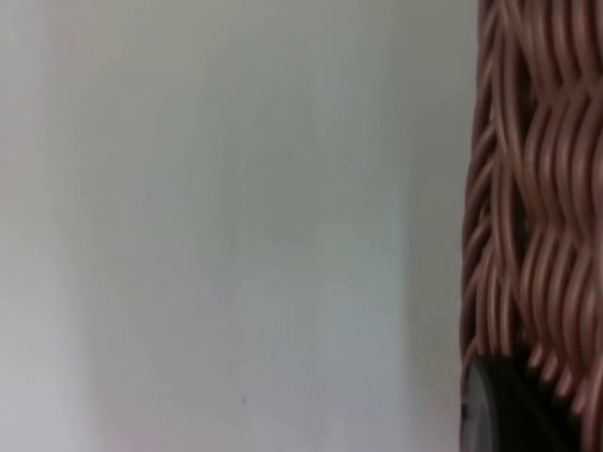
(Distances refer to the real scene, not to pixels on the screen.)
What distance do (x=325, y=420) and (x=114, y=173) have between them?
136 mm

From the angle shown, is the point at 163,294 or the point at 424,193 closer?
the point at 163,294

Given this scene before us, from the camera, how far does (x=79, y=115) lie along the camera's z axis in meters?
0.203

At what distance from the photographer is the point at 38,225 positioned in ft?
0.660

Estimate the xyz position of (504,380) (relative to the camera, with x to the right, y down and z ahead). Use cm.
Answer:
(4.3, 3.1, 12.6)

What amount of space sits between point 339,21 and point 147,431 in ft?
0.589

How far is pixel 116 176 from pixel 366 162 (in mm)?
103

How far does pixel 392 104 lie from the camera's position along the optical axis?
0.822 ft

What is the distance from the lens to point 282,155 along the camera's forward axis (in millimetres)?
233

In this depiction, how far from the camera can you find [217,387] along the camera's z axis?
232 millimetres

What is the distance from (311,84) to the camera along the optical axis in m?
0.235

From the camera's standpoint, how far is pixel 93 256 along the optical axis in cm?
20.9

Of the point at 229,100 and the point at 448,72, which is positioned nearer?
the point at 229,100

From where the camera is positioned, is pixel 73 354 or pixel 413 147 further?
pixel 413 147

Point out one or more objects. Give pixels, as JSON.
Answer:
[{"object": "woven strands", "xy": [537, 188]}]

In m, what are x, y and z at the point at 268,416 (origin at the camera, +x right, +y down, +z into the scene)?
(-0.016, 0.075, 0.242)

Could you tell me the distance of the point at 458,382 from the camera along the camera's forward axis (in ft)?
0.919

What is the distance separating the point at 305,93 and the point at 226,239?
0.067 m
